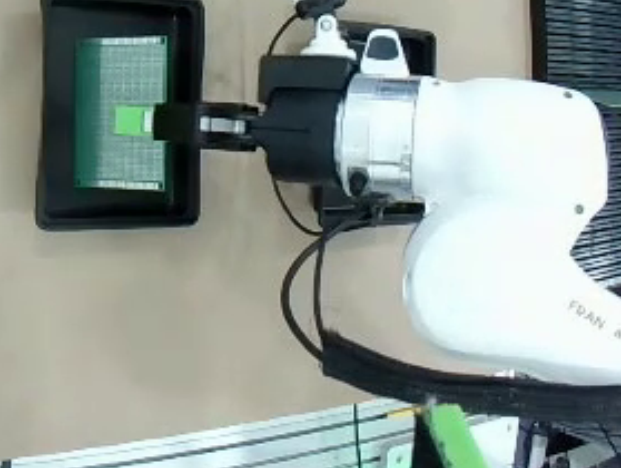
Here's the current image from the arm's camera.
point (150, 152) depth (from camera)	658 millimetres
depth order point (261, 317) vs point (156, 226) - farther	Point (261, 317)
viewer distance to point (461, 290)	466 millimetres
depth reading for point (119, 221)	623 millimetres
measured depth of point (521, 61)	888 millimetres
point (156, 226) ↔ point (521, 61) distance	483 millimetres
